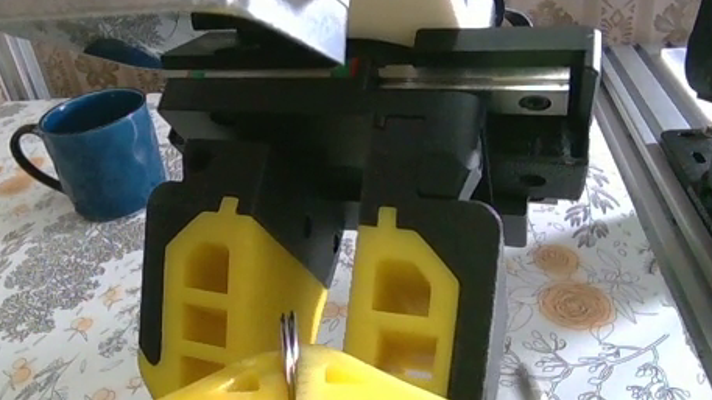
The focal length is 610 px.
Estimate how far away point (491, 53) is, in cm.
11.7
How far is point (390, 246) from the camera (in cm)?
11.1
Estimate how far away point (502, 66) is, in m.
0.119
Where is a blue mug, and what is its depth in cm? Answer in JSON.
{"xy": [100, 151], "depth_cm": 46.5}
